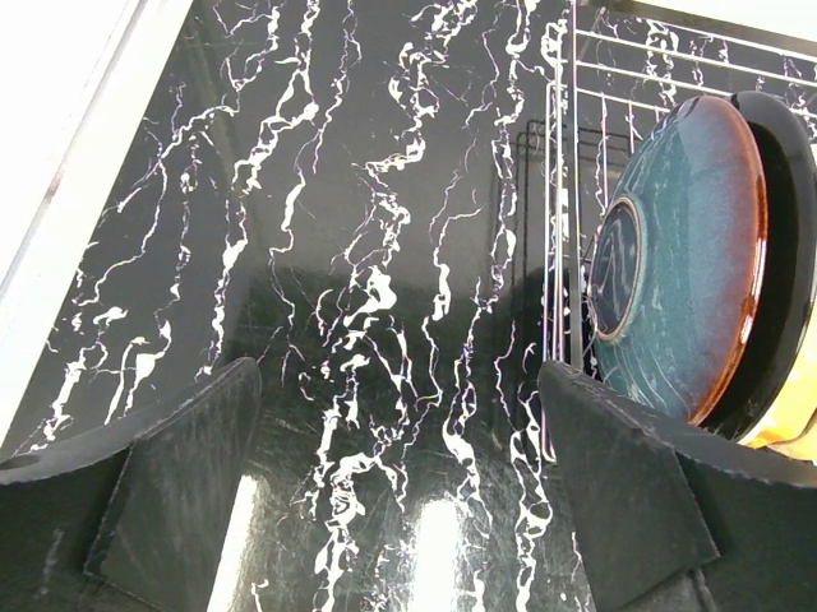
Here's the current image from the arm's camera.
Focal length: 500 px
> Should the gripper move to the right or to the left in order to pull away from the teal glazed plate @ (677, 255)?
left
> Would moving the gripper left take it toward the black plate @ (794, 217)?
no
